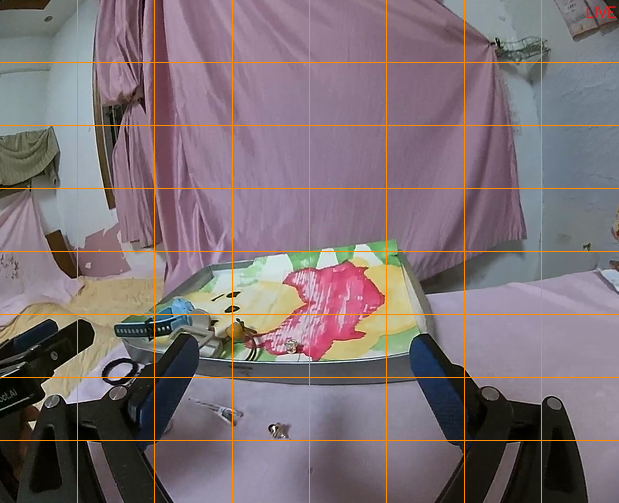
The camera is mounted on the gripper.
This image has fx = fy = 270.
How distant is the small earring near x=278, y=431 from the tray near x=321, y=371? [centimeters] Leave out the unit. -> 6
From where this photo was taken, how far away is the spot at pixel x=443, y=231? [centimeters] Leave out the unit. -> 94
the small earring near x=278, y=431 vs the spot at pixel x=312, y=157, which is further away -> spot at pixel x=312, y=157
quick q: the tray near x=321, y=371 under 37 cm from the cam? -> Yes
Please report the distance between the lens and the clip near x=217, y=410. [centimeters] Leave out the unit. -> 19
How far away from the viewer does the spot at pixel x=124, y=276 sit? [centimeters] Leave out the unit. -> 159
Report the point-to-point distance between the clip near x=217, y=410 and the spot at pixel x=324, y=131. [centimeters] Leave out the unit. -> 97
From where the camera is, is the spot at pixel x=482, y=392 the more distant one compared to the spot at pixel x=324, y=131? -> No
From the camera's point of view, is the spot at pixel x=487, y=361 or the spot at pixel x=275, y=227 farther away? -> spot at pixel x=275, y=227
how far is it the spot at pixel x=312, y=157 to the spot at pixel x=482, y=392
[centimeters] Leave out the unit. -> 100
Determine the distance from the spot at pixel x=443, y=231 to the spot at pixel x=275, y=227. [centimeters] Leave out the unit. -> 66
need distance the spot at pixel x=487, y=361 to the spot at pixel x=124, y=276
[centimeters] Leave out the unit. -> 206
